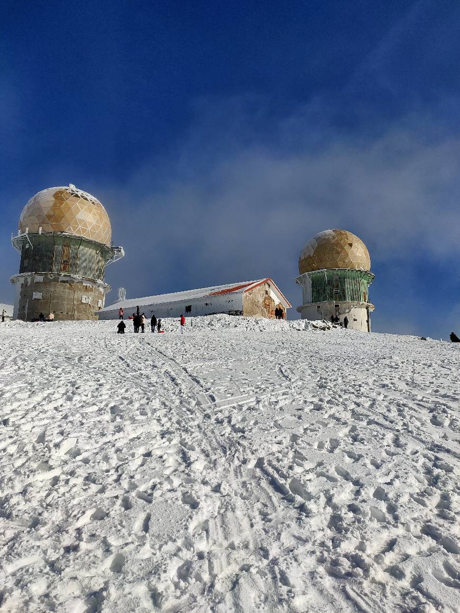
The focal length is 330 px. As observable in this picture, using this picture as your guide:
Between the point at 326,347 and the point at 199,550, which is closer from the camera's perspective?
the point at 199,550

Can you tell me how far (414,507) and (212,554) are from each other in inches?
78.7

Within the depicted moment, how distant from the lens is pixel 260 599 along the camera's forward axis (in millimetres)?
2263

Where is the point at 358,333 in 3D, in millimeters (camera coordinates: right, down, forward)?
(8954, 1863, 23129)

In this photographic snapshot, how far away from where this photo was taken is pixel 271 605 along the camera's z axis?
7.32 feet

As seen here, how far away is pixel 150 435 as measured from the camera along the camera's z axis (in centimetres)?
461

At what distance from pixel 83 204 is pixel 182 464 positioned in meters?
35.4

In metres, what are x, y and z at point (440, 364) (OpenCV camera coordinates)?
(6.53, 1.81, 10.33)

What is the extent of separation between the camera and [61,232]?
32.1 metres

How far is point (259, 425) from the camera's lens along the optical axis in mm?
5017

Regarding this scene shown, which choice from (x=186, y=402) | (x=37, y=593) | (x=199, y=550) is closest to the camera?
(x=37, y=593)

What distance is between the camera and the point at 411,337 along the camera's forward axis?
20.9 metres

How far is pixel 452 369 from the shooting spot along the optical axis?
31.4 ft

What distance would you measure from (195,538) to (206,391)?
397 centimetres

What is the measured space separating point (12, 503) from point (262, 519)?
7.79 feet

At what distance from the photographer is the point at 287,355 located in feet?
38.6

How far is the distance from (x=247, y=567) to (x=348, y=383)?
5.64m

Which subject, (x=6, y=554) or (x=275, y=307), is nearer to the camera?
(x=6, y=554)

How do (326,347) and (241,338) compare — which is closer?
(326,347)

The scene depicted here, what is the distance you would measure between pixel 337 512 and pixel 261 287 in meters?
29.0

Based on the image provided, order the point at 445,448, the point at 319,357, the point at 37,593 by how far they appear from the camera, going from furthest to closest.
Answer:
1. the point at 319,357
2. the point at 445,448
3. the point at 37,593

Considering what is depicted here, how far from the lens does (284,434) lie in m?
4.71

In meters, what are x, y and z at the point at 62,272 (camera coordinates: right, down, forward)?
(-16.20, -3.22, 32.15)
